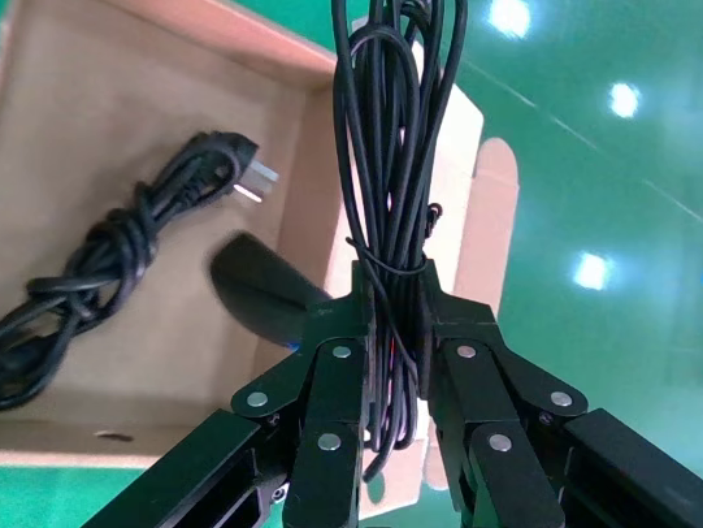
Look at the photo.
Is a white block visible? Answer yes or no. No
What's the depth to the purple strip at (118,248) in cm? Purple strip not visible
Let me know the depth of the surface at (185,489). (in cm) Around 8.2 cm
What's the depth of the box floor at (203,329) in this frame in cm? Around 33.6 cm
